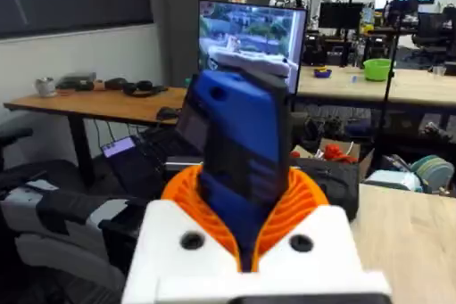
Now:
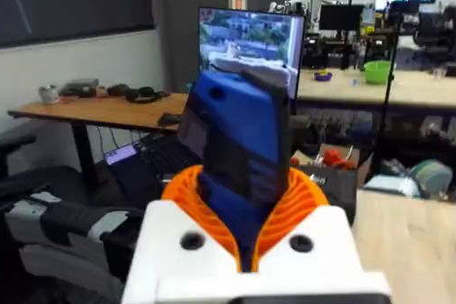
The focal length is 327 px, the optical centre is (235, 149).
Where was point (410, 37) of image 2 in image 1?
[409, 37]
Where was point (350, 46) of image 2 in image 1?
[349, 45]
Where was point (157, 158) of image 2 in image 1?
[156, 150]
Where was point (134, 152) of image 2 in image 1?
[132, 144]
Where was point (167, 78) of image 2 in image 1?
[165, 72]
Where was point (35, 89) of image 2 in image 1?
[31, 82]
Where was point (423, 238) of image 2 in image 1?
[427, 232]
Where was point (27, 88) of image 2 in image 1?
[23, 81]
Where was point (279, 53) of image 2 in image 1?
[280, 47]
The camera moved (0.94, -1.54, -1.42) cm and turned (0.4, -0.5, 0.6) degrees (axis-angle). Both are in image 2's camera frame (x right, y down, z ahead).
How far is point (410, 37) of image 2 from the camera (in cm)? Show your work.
Same point in image 1: (409, 37)
Lens distortion: small
Without the rotation = (409, 37) rotated by (-0.4, 0.5, -0.6) degrees = (411, 37)
Shift in x = 411 - 410 = 1 px, too small to triangulate
Estimated depth ≈ 609.1 cm
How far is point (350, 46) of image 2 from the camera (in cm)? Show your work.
Same point in image 1: (349, 45)
Lens distortion: small
Without the rotation = (349, 45) rotated by (-0.4, 0.5, -0.6) degrees = (351, 46)
Shift in x = 351 - 350 = 1 px, too small to triangulate
Estimated depth ≈ 472.9 cm
